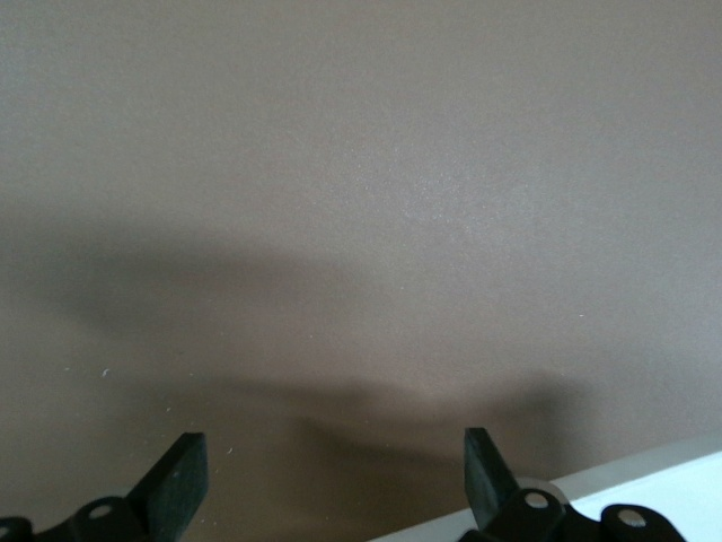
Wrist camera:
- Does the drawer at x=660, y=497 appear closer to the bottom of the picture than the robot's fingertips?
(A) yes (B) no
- A
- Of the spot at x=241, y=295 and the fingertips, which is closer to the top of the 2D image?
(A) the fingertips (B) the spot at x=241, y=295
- B
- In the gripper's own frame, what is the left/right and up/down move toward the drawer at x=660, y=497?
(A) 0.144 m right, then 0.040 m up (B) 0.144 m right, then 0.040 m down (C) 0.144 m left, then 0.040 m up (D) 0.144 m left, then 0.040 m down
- B
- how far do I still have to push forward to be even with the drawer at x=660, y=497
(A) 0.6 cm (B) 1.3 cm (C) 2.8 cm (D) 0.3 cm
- C
